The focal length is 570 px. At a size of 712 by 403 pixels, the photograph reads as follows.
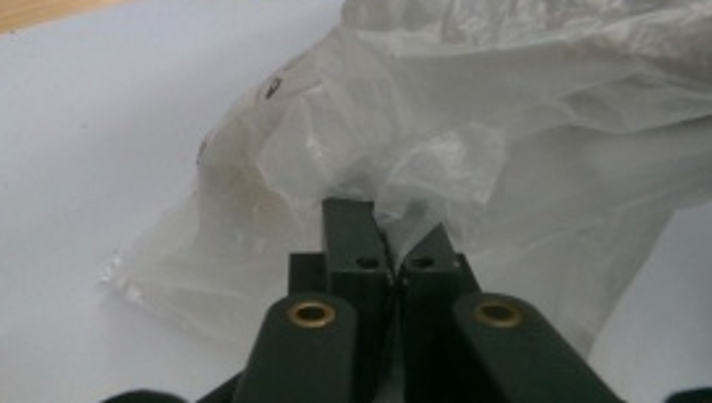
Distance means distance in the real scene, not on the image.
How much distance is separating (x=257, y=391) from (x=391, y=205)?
57 mm

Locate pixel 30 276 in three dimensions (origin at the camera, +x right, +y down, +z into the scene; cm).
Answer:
(-15.5, 3.6, 25.8)

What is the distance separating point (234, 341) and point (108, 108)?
0.530ft

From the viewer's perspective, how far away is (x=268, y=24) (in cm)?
41.3

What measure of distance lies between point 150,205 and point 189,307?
6.4 cm

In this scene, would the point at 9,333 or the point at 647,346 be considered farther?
the point at 647,346

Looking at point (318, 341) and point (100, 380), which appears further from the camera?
point (100, 380)

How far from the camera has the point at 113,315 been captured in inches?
10.25

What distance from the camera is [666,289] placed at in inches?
14.77

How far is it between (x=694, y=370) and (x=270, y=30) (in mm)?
347

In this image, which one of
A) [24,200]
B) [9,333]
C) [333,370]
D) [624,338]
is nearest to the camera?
[333,370]

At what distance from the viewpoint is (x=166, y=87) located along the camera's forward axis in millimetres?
349

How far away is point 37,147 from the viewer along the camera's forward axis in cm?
29.7

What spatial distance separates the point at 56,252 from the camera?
0.27m

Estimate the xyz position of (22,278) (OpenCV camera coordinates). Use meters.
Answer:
(-0.157, 0.037, 0.256)

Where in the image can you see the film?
[543, 100]

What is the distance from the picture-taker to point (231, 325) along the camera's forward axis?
0.27 m

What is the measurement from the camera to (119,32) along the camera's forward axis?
0.36 meters
